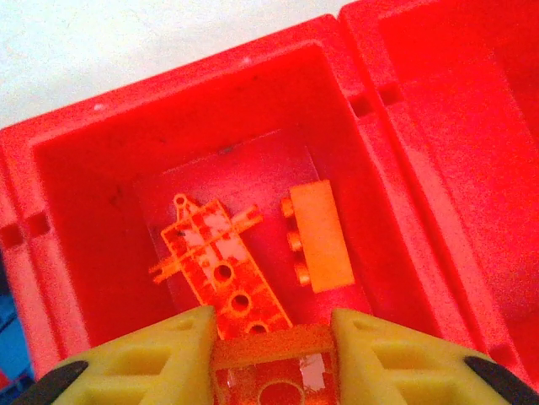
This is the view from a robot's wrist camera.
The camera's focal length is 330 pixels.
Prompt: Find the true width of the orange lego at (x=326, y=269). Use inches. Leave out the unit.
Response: 1.0

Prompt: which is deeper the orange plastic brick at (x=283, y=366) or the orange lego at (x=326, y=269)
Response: orange lego

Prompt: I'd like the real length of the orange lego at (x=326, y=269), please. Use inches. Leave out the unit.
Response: 1.9

